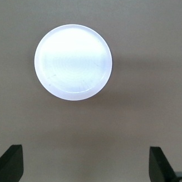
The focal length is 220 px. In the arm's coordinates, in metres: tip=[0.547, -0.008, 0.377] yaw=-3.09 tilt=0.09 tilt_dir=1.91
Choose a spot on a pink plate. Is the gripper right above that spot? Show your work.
Pink plate: pixel (73, 62)
Going straight down, the gripper lands at: (92, 67)
Offset right in the picture ≈ -0.046 m
Offset up in the picture ≈ 0.014 m
Picture right, in the arm's axes = (cos(yaw), sin(yaw)) = (cos(-3.09), sin(-3.09)) = (-0.999, -0.052)
Picture up, in the arm's axes = (-sin(yaw), cos(yaw)) = (0.052, -0.999)
Move = offset right * picture right + offset up * picture up = -0.046 * (-0.999, -0.052) + 0.014 * (0.052, -0.999) = (0.047, -0.012) m
Target = tip + move = (0.547, -0.008) + (0.047, -0.012) = (0.594, -0.020) m
Length of the move = sqrt(0.047^2 + (-0.012)^2) = 0.049 m
Lined up (within 0.02 m)? 0.049 >= 0.02, so no
